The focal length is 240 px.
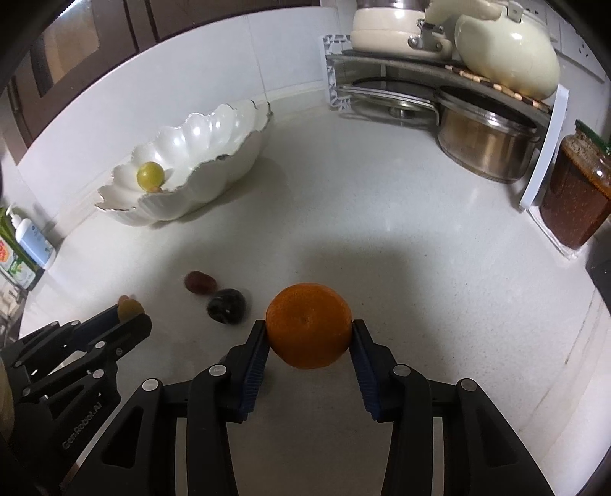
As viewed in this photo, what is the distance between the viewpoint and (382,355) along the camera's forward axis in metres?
0.086

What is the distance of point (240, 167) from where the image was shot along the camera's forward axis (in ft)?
0.758

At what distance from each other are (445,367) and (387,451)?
0.066 meters

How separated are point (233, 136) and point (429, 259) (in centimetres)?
33.8

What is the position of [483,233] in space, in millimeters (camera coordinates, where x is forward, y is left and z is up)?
(185, -171, 28)

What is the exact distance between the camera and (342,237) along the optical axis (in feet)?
0.665

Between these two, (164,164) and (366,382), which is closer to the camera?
(366,382)

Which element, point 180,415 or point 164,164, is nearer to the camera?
point 180,415

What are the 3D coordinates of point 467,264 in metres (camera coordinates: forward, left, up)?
(0.169, -0.135, -0.002)

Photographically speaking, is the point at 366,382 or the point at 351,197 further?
the point at 351,197

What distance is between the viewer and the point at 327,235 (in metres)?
0.206

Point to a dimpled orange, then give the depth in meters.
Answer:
(308, 326), 0.102 meters

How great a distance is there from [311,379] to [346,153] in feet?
0.888

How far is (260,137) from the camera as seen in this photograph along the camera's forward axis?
0.744ft

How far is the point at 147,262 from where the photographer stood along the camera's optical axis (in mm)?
220

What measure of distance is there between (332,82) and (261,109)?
0.563 feet

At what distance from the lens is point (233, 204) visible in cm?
25.3

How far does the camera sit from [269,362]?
0.481ft
